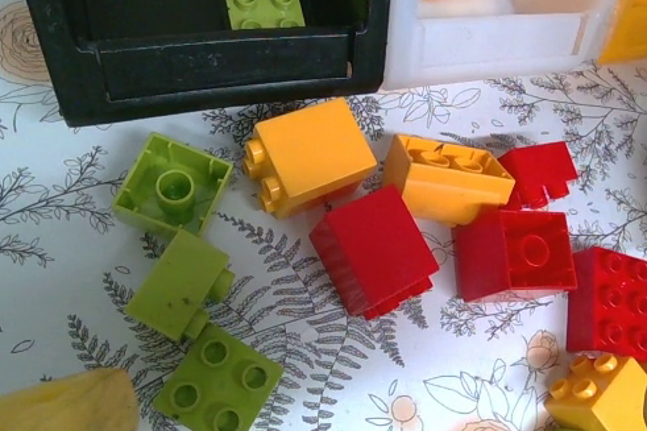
(1) If the camera were centred on the loose bricks and should pan to centre the green brick near (x=265, y=7), which pan direction would be an error, right or left?
[A] right
[B] left
Solution: [A]
(2) Pushing it toward the image centre, which direction does the white bin near (x=481, y=40) go: left or right?
[A] left
[B] right
Solution: [A]
(3) To slide the green brick near (x=265, y=7) toward the loose bricks, which way do I push it, left or right, from the camera's view?
[A] right
[B] left
Solution: [A]
